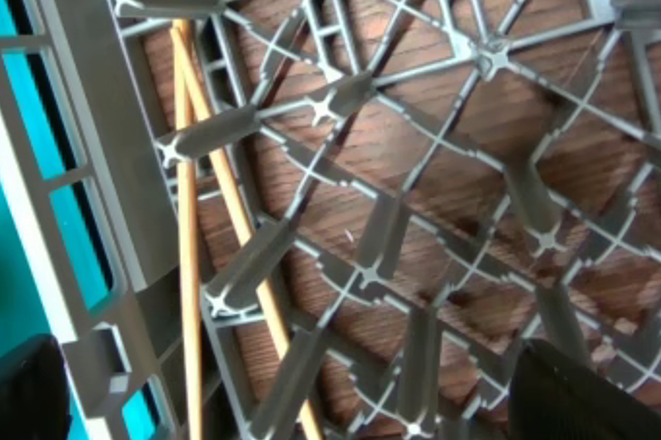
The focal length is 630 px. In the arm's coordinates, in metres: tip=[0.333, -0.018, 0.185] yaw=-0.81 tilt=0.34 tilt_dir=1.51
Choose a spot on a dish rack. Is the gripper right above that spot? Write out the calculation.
Dish rack: pixel (543, 86)
Going straight down, the gripper lands at: (390, 144)
Offset right in the picture ≈ 0.060 m
Offset up in the picture ≈ 0.028 m
Picture right, in the arm's axes = (cos(yaw), sin(yaw)) = (cos(-0.81), sin(-0.81)) = (0.689, -0.724)
Picture up, in the arm's axes = (-sin(yaw), cos(yaw)) = (0.724, 0.689)
Move = offset right * picture right + offset up * picture up = 0.060 * (0.689, -0.724) + 0.028 * (0.724, 0.689) = (0.062, -0.024) m
Target = tip + move = (0.333, -0.018) + (0.062, -0.024) = (0.395, -0.042) m
Distance to move = sqrt(0.062^2 + (-0.024)^2) = 0.066 m
Lined up (within 0.02 m)? 0.066 >= 0.02, so no
